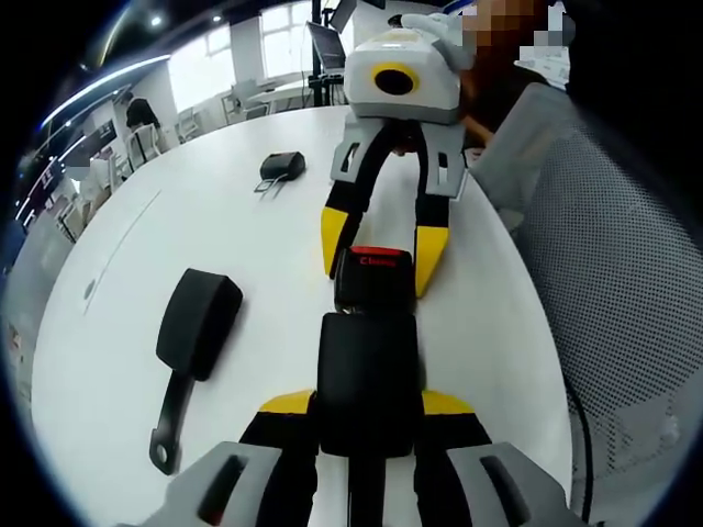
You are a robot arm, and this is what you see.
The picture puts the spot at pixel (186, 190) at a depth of 29 centimetres.
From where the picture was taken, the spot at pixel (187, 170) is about 35 centimetres away.
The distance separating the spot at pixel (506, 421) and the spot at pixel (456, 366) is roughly 5 centimetres.
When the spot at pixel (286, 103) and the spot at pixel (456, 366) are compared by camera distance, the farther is the spot at pixel (286, 103).
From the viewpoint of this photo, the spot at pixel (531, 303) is 15 centimetres away.
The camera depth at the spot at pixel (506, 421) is 11 centimetres.
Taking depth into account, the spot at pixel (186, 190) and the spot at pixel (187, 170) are 13 centimetres apart.
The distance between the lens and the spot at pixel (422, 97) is 11 centimetres.
